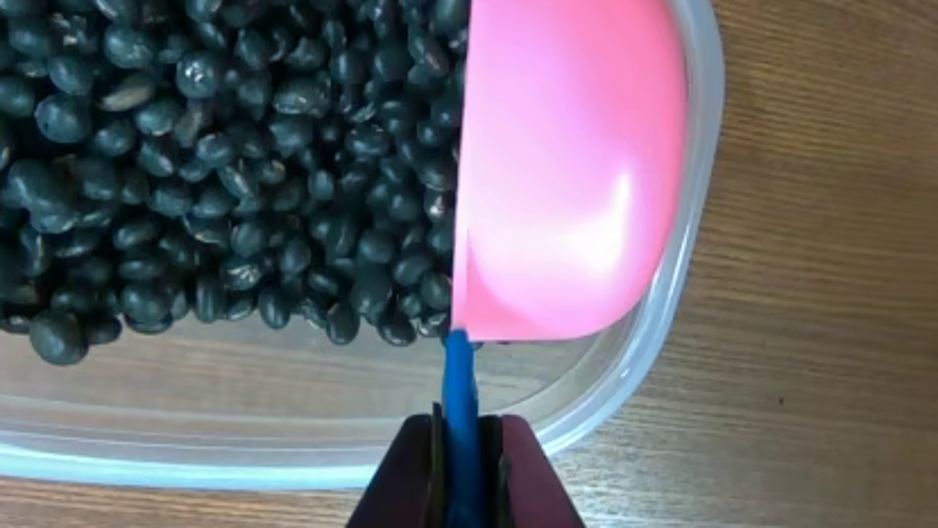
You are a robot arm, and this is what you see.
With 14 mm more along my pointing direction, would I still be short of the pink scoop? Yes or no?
yes
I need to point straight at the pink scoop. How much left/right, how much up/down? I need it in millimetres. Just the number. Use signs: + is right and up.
[16, 33]
